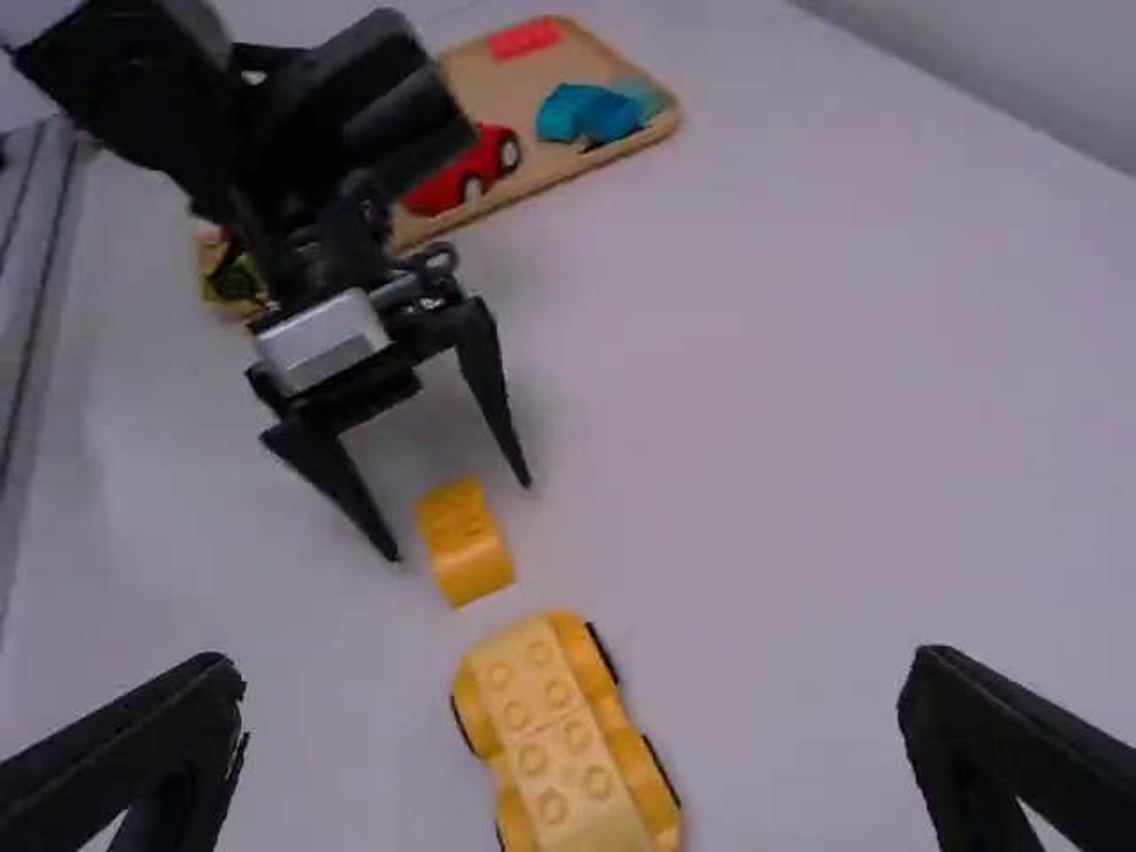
- how wide is the yellow block at pixel <471, 567>, more than 1 centimeter?
- yes
- How far off is the yellow block at pixel <471, 567> from whoever took this picture?
- 30.4 centimeters
- I want to know how far the red car is from the camera.
- 48.8 centimeters
